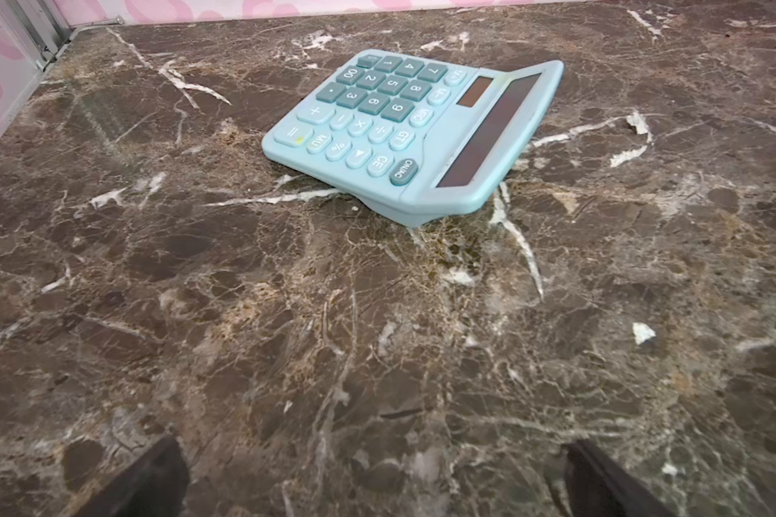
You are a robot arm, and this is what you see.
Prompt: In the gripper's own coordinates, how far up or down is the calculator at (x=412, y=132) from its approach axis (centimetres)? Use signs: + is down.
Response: -3.6

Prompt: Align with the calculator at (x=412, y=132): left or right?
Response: right

